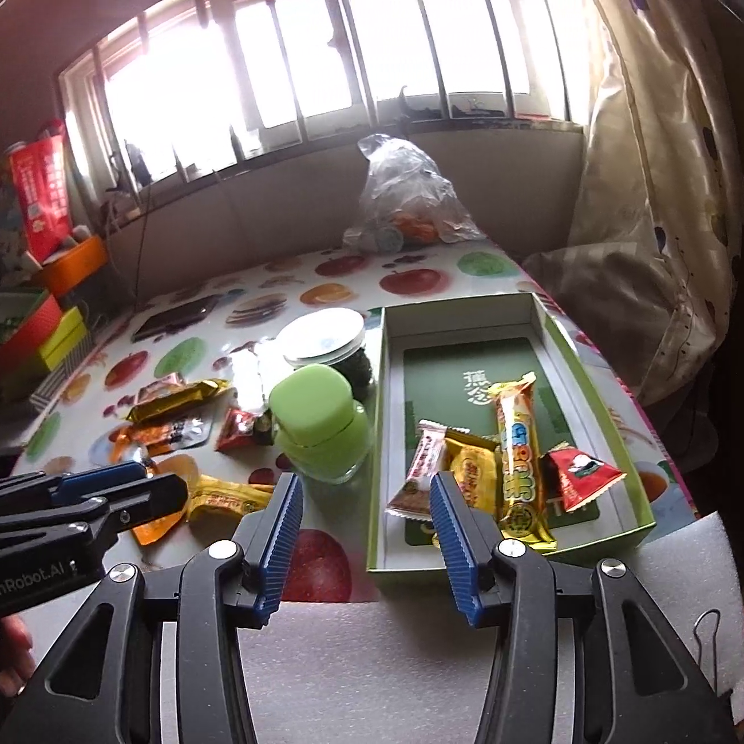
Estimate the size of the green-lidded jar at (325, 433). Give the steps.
Real size: about 7.5 cm
Opposite edges: (286, 378), (354, 473)
Size in the image = sqrt((354 - 286)^2 + (473 - 378)^2) = 117 px
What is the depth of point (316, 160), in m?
0.571
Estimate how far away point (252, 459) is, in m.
0.262
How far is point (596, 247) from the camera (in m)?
0.501
